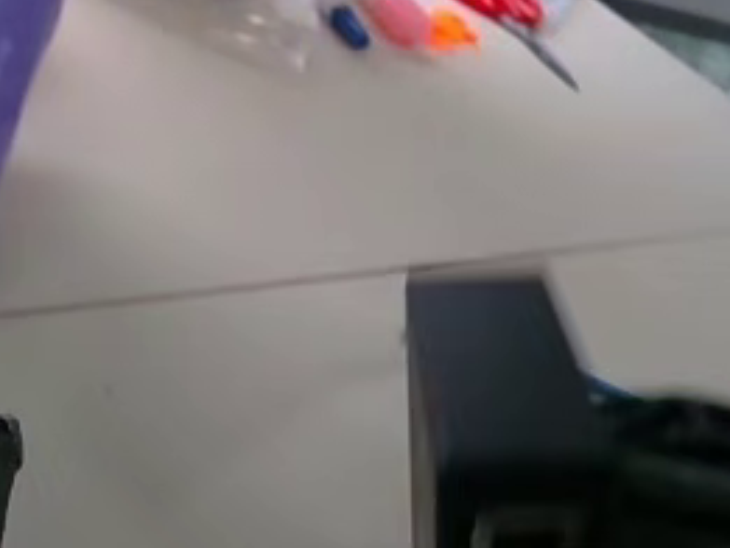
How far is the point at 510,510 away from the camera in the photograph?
111 mm

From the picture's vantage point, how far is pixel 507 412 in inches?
4.62

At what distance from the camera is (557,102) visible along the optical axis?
581mm

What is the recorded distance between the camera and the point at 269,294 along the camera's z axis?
1.060 ft

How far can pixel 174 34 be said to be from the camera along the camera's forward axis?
0.44m

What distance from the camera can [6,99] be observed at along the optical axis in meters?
0.24

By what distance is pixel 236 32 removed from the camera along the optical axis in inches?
17.82

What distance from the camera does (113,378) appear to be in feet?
0.87

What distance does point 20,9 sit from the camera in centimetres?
25.8
